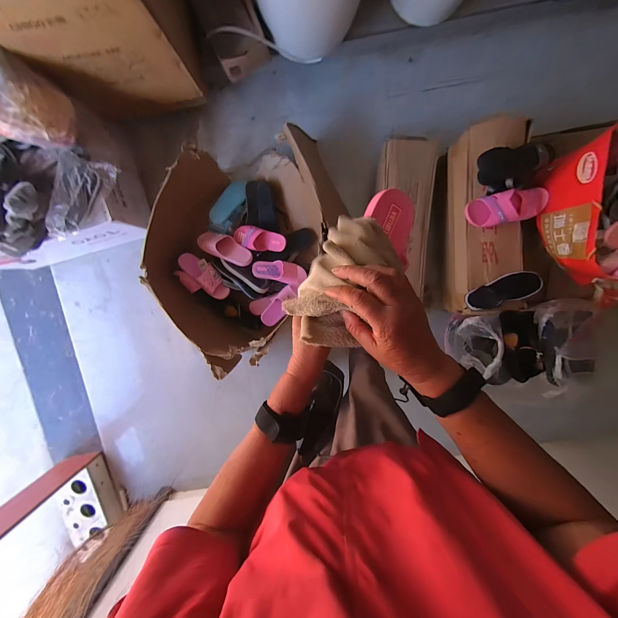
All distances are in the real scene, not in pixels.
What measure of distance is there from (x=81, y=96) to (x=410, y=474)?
1.32 metres

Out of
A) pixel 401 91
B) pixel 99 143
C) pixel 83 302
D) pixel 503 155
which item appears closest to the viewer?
pixel 503 155

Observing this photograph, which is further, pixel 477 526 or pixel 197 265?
pixel 197 265

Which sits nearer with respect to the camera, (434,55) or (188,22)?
(188,22)

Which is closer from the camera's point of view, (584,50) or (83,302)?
(584,50)

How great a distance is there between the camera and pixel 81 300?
121.2cm

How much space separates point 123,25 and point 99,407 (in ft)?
4.80

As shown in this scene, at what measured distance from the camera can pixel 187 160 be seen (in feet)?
3.05

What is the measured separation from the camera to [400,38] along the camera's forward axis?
0.98 meters

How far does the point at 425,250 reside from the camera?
3.341 ft

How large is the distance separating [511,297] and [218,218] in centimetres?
114.1

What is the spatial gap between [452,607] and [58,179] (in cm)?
129.5

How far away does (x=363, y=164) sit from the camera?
1.16 metres

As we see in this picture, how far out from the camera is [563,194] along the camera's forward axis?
78.8 cm

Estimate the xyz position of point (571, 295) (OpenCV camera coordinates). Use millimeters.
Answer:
(991, -51, 995)

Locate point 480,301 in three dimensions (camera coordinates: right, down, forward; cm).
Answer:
(58.5, -2.6, 89.8)

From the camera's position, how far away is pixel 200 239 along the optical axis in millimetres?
1114

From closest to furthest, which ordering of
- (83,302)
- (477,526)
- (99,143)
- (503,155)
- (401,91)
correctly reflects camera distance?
1. (477,526)
2. (503,155)
3. (99,143)
4. (401,91)
5. (83,302)

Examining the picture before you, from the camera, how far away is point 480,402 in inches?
11.03

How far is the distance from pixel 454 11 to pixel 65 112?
1312mm

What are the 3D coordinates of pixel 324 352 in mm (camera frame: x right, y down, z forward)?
(20, 56, 340)

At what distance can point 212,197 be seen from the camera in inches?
42.60

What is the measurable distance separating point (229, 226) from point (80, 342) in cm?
89.9
